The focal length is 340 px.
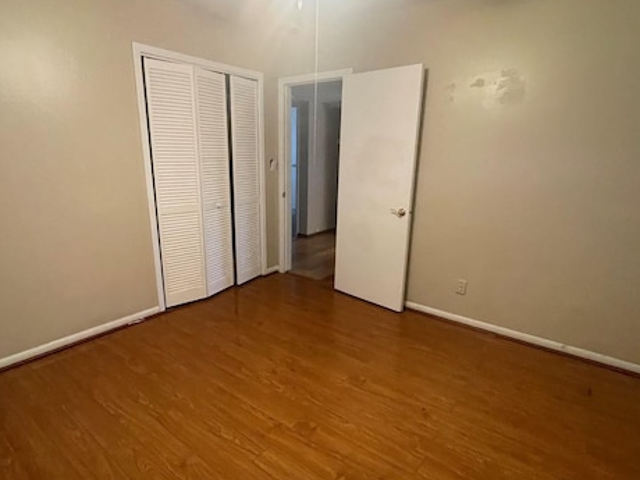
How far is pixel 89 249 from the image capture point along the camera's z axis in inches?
90.5

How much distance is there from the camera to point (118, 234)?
7.99ft

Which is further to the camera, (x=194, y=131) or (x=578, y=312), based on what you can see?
(x=194, y=131)

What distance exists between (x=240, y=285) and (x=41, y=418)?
6.18ft

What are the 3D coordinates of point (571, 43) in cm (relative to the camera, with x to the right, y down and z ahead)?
(149, -116, 211)

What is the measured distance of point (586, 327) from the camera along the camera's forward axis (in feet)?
7.43

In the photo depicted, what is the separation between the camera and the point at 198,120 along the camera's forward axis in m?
2.73

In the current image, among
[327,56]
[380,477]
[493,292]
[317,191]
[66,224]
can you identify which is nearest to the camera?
[380,477]

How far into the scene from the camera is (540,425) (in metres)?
1.70

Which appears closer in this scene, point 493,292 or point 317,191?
point 493,292

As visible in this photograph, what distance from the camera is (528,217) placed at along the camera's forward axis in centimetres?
237

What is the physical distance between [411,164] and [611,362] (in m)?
1.84

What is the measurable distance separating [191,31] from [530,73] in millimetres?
2381

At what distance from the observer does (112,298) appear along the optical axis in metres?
2.46

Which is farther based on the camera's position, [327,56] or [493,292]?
[327,56]

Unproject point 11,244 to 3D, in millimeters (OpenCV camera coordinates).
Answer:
(-1787, 28, 1964)

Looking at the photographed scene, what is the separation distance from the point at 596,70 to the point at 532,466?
2.16m

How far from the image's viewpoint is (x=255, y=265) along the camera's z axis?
11.7 feet

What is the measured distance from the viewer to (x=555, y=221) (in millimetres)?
2280

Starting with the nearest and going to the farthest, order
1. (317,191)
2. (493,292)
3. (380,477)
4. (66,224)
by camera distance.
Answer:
(380,477) < (66,224) < (493,292) < (317,191)

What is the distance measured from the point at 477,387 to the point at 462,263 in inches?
38.8

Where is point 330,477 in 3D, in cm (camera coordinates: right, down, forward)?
(4, 98, 138)

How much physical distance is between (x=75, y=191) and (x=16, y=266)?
553 millimetres
